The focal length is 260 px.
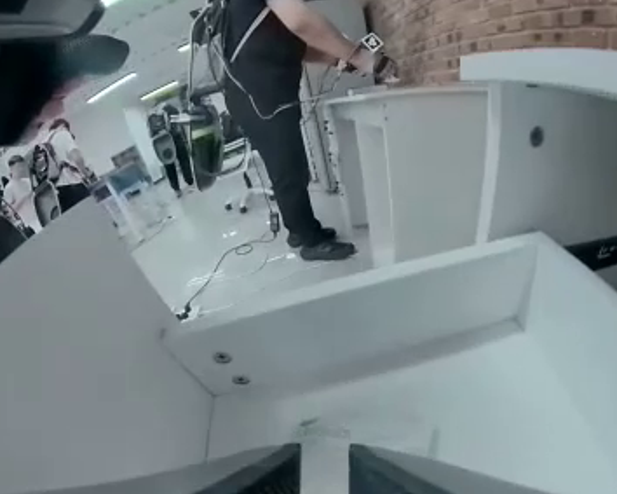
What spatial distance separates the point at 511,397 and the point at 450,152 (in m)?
0.723

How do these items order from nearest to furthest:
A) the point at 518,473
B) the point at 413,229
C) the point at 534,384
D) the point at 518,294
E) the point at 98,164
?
the point at 518,473, the point at 534,384, the point at 518,294, the point at 413,229, the point at 98,164

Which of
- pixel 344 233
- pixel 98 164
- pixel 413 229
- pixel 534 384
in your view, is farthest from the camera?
pixel 98 164

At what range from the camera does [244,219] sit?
7.709 feet

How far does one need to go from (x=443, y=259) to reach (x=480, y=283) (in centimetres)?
3.7

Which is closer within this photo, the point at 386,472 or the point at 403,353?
the point at 386,472

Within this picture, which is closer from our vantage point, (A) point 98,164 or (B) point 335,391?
(B) point 335,391

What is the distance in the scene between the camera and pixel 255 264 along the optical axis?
1.644 m

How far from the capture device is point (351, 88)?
1.950 m

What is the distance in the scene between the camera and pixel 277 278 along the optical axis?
144.3cm

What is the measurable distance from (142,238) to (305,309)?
3299mm

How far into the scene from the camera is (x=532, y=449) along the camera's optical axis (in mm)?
101

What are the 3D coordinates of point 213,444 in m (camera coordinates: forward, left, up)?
(0.164, 0.079, -0.150)

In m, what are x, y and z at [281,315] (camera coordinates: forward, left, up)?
(0.165, 0.018, -0.043)

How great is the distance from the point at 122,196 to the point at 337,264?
8.504 ft

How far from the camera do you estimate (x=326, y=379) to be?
0.613 ft

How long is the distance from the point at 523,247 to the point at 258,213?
2302mm

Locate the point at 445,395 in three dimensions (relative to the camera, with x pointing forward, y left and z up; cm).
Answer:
(15.1, -9.8, -10.1)

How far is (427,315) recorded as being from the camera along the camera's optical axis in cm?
17.4

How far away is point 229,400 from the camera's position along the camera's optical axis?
0.194m

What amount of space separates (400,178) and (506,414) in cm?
68.5

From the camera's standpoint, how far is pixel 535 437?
10.6 cm

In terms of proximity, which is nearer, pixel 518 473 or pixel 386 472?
pixel 386 472
